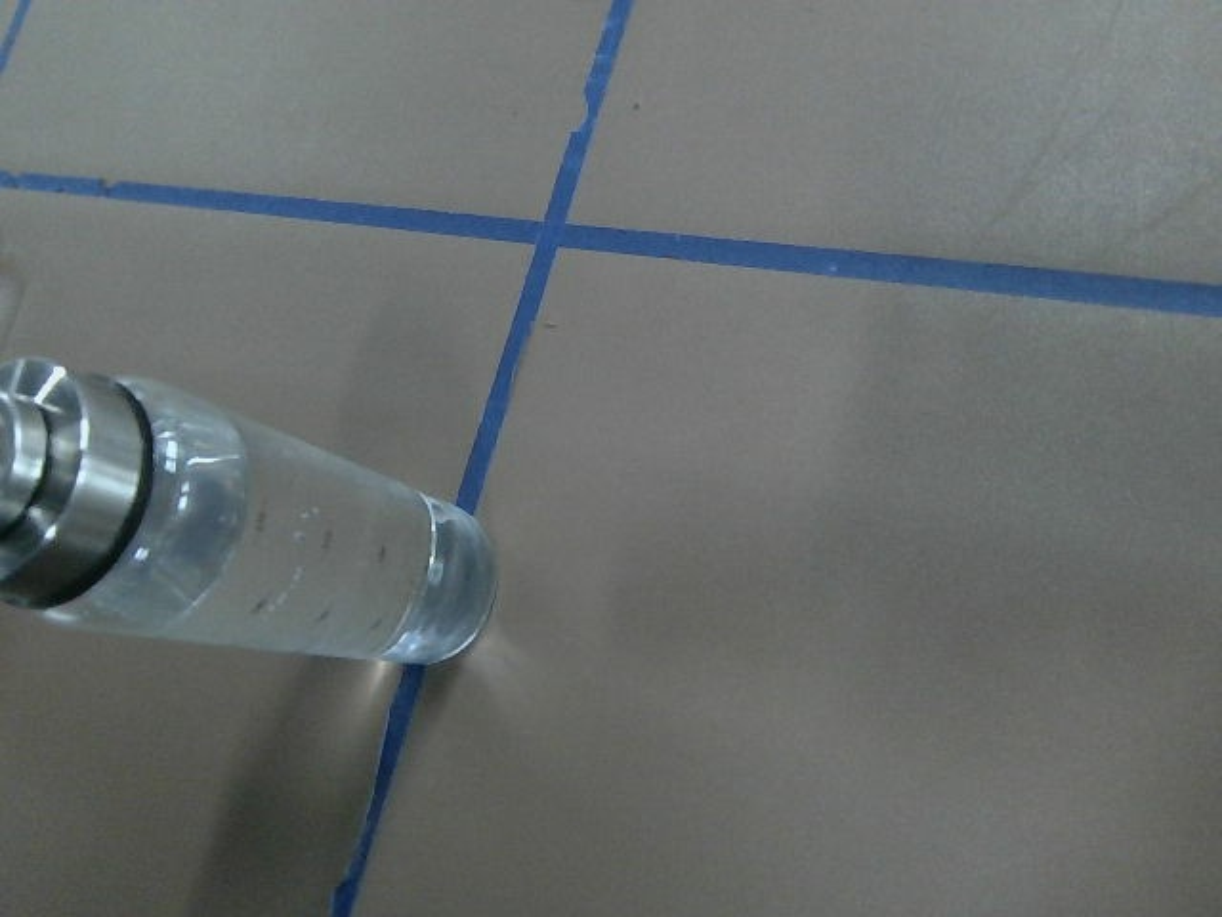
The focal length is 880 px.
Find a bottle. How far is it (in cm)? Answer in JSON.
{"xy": [163, 516], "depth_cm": 19.5}
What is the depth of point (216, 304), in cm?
40.6
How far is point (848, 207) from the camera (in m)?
0.311
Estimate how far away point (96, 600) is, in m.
0.192
